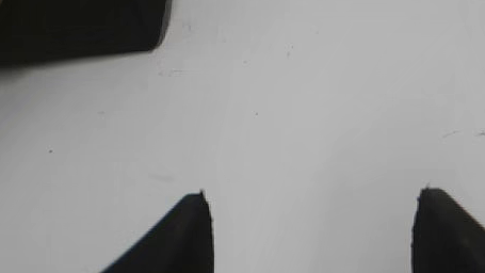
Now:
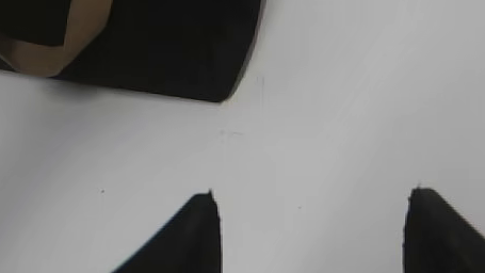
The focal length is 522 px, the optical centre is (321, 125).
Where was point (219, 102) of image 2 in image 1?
[149, 51]
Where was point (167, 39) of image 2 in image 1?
out of view
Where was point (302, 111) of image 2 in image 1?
[235, 40]
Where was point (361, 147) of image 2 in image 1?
[301, 54]
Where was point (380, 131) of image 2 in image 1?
[314, 38]
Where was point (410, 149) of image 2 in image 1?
[348, 45]
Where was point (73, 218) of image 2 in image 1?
[19, 185]
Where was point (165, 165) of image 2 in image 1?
[109, 116]
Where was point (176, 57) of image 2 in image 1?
[94, 0]
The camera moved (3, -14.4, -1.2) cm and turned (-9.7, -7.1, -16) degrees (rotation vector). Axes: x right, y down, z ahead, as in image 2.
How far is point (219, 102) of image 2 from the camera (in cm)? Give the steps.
Same point in image 1: (149, 51)
Lens distortion: small
Without the rotation = (149, 51) rotated by (9.7, 7.1, 16) degrees = (251, -75)
Shift in y = -75 - 102 = -177 px
Pixels from centre = -75 - 125 = -200 px
Depth = (focal length * move down - pixels from centre * move ahead) / shift = (522 * (-14.4) - (-200) * (-1.2)) / (-177) = (-7516.8 - 240) / (-177) = -7756.8 / (-177) = 43.8 cm
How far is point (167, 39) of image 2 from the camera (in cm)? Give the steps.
Same point in image 1: out of view, so can't triangulate
Depth by eye ~ 38.8 cm
